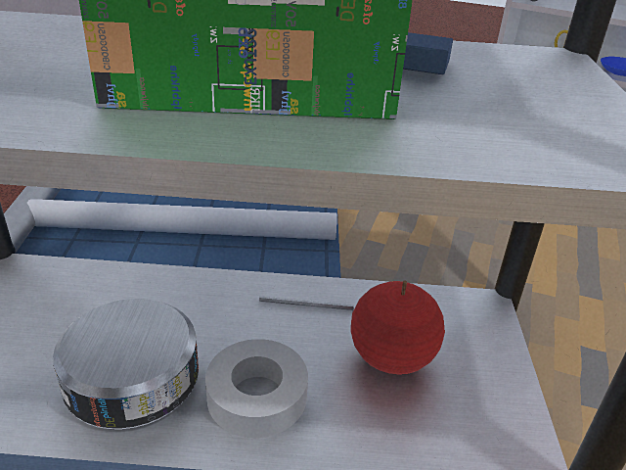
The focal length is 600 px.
What's the camera's distance to the can at x=126, y=363?
1. 0.563 m
2. 0.351 m
3. 0.904 m
Answer:
2
What's the camera's distance to the hammer at x=159, y=218?
1. 1.107 m
2. 0.536 m
3. 0.260 m
4. 2.285 m
Answer:
2
What's the camera's distance to the point at x=381, y=223?
1. 1.241 m
2. 0.587 m
3. 0.403 m
4. 0.853 m
Answer:
2
What's the camera's distance to the point at x=466, y=467?
1. 0.560 m
2. 0.345 m
Answer:
2
What's the camera's distance to the point at x=312, y=323?
1. 0.438 m
2. 0.888 m
Answer:
1
